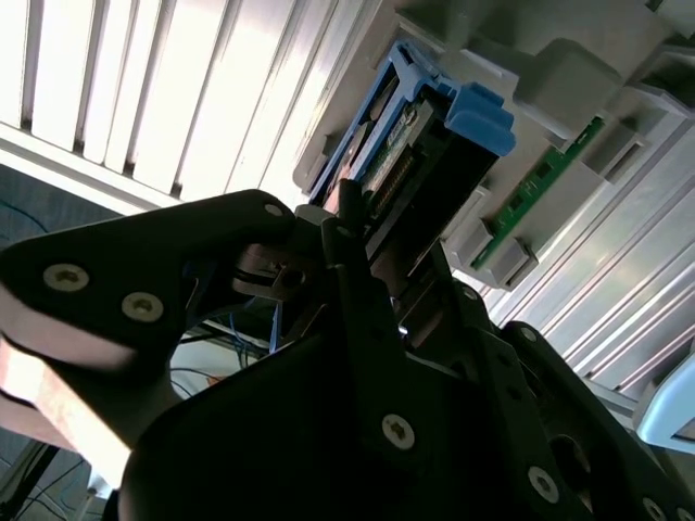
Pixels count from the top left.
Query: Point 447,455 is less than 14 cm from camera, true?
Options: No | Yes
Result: Yes
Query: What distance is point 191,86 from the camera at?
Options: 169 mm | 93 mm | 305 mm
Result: 305 mm
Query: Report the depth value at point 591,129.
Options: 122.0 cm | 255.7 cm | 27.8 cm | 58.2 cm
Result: 27.8 cm
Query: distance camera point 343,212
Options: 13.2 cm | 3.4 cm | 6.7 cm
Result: 13.2 cm
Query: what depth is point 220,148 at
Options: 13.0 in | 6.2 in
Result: 13.0 in
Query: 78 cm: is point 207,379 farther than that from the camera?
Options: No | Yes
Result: Yes
